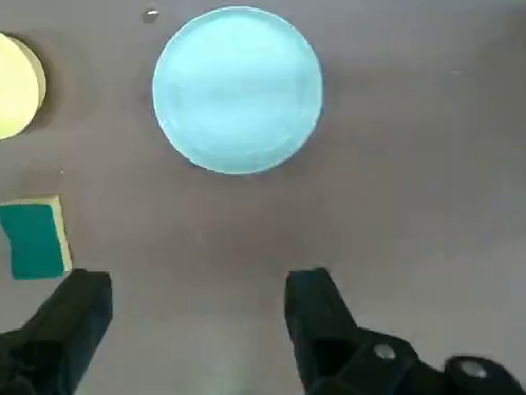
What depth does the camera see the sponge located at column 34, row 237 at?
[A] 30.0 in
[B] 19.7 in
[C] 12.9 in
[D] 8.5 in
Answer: B
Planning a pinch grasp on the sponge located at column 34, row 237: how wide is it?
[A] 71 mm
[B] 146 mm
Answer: A
